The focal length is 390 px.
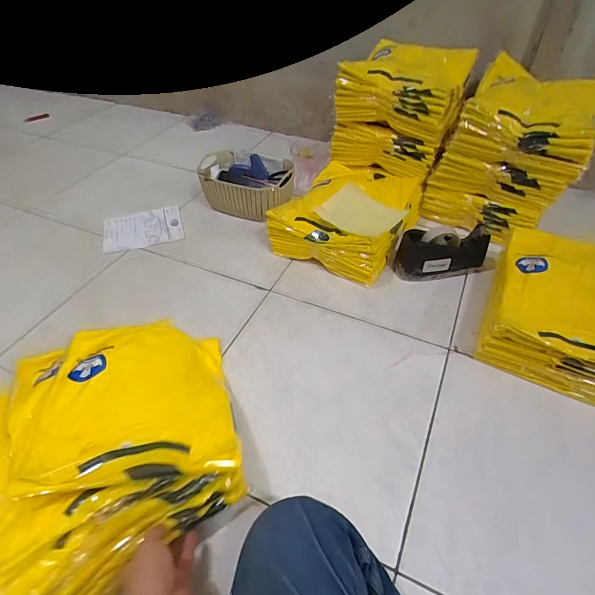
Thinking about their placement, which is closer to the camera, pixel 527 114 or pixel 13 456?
pixel 13 456

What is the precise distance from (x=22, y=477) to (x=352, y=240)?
26.23 inches

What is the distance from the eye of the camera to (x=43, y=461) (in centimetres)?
48.4

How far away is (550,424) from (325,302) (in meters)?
0.458

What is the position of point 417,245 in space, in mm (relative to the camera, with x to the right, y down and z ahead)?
(262, -114, 842)

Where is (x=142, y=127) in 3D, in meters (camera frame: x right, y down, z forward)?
(-0.589, -0.647, 1.465)

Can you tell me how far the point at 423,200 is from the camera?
101.3 cm

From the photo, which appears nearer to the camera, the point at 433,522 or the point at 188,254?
the point at 433,522

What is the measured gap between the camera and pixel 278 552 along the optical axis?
1.285 feet

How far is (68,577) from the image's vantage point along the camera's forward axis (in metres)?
0.449

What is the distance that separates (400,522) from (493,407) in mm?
262

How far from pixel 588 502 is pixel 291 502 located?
460 mm

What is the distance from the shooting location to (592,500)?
0.569 m

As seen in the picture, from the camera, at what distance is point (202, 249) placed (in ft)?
3.149

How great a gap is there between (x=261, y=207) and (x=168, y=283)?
0.309 meters

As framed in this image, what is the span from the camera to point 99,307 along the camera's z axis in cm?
83.1

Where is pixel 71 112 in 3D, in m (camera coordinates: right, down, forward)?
(-0.935, -0.766, 1.595)

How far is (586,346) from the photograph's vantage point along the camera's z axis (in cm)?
62.1

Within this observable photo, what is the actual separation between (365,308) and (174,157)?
870 mm

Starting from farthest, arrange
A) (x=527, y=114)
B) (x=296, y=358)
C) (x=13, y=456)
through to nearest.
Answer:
(x=527, y=114) → (x=296, y=358) → (x=13, y=456)

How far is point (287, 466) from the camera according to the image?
23.68 inches

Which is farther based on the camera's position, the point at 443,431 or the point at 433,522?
the point at 443,431

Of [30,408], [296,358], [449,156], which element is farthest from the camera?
[449,156]
